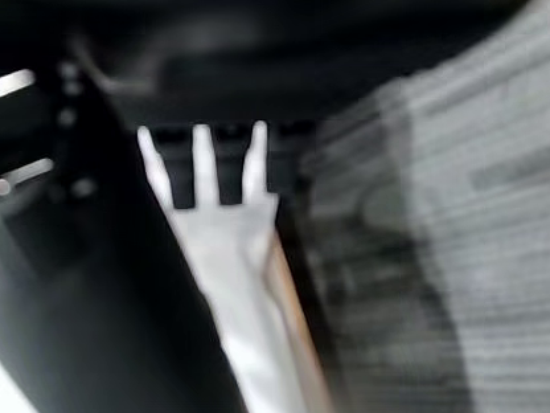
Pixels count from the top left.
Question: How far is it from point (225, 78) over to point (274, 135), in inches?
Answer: approximately 2.6 in

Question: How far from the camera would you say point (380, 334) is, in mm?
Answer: approximately 844 mm

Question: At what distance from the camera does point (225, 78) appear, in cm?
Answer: approximately 6.3 cm

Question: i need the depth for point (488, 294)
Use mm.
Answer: approximately 689 mm

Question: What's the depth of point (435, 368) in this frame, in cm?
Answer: approximately 77.4 cm

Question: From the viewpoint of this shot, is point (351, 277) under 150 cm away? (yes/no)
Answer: yes

